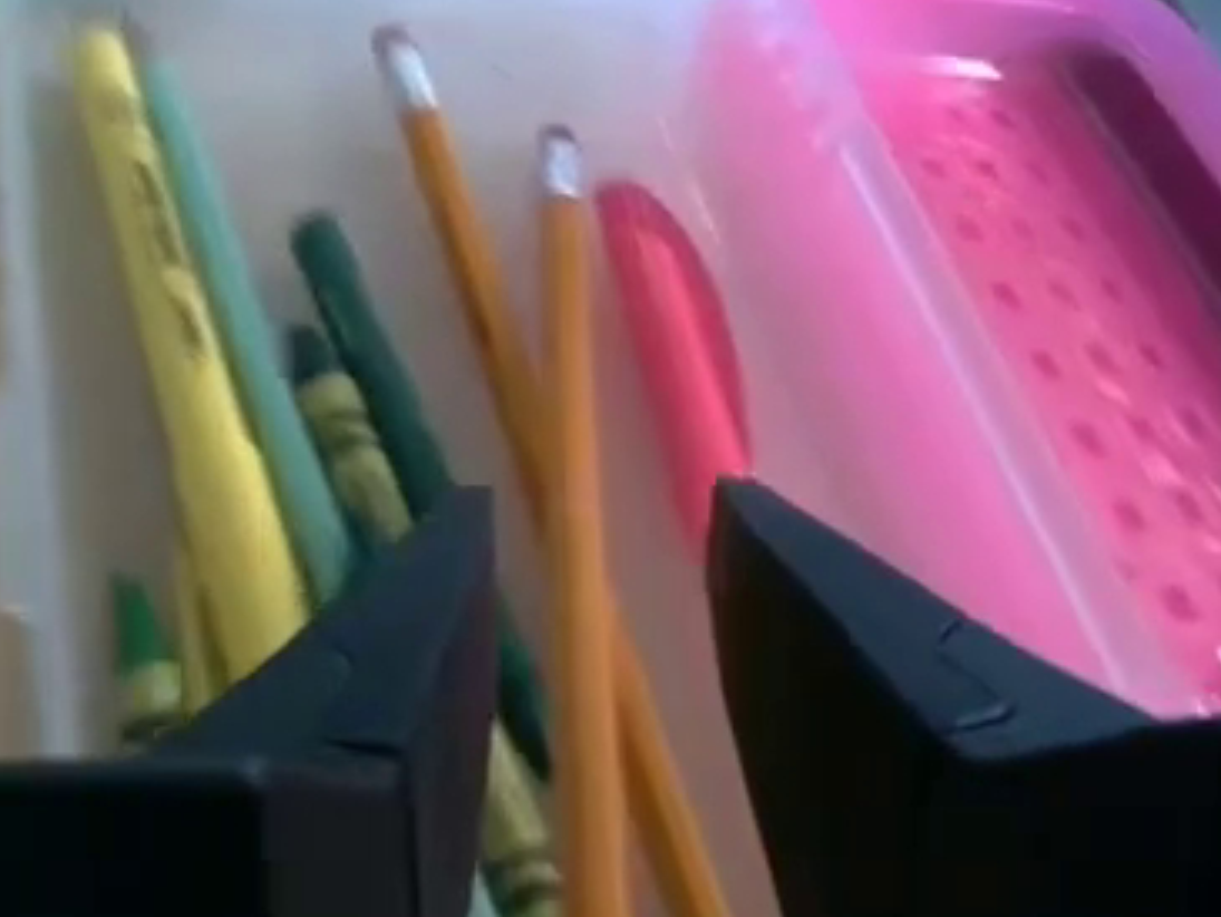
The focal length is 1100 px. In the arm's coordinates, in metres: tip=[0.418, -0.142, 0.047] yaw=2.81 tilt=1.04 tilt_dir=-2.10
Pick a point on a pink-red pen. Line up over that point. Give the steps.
Pink-red pen: at (670, 339)
Where the gripper would land: (454, 691)
Offset right in the image ~ 0.030 m
Offset up in the image ~ 0.055 m
Image right, in the arm's axes = (cos(yaw), sin(yaw)) = (cos(2.81), sin(2.81)) = (-0.946, 0.326)
Image up, in the arm's axes = (-sin(yaw), cos(yaw)) = (-0.326, -0.946)
Move = offset right * image right + offset up * image up = 0.030 * (-0.946, 0.326) + 0.055 * (-0.326, -0.946) = (-0.046, -0.042) m
Target = tip + move = (0.418, -0.142) + (-0.046, -0.042) = (0.372, -0.184) m
Distance to move = sqrt((-0.046)**2 + (-0.042)**2) = 0.062 m
Lined up before moving (within 0.02 m)? 0.062 >= 0.02, so no
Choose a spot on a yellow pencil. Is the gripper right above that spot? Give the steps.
Yellow pencil: at (158, 339)
Where the gripper would land: (454, 691)
Offset right in the image ~ -0.047 m
Offset up in the image ~ 0.039 m
Image right, in the arm's axes = (cos(yaw), sin(yaw)) = (cos(2.81), sin(2.81)) = (-0.946, 0.326)
Image up, in the arm's axes = (-sin(yaw), cos(yaw)) = (-0.326, -0.946)
Move = offset right * image right + offset up * image up = -0.047 * (-0.946, 0.326) + 0.039 * (-0.326, -0.946) = (0.032, -0.052) m
Target = tip + move = (0.418, -0.142) + (0.032, -0.052) = (0.450, -0.194) m
Distance to move = sqrt(0.032**2 + (-0.052)**2) = 0.061 m
Lined up (within 0.02 m)? 0.061 >= 0.02, so no
